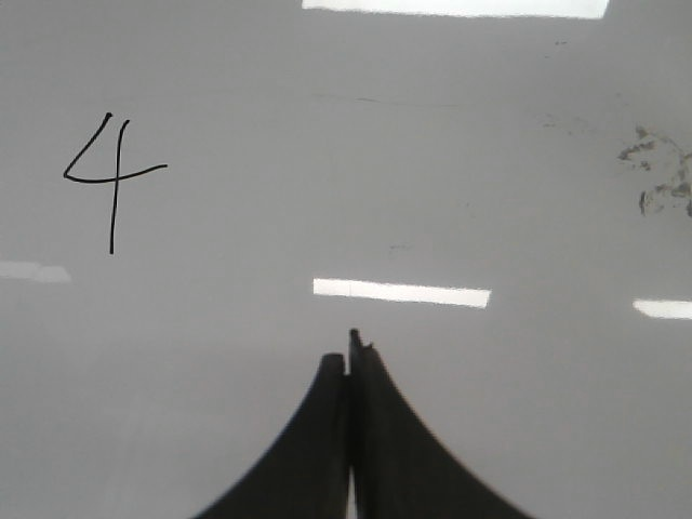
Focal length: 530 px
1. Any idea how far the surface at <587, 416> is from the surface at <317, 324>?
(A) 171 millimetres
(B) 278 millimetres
(A) 171 millimetres
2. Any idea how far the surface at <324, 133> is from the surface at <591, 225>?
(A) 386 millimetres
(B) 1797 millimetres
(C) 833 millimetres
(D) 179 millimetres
(D) 179 millimetres
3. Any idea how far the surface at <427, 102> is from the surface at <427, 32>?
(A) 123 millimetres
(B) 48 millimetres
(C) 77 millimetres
(B) 48 millimetres
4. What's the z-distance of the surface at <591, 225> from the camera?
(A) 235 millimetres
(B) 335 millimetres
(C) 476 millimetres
(B) 335 millimetres
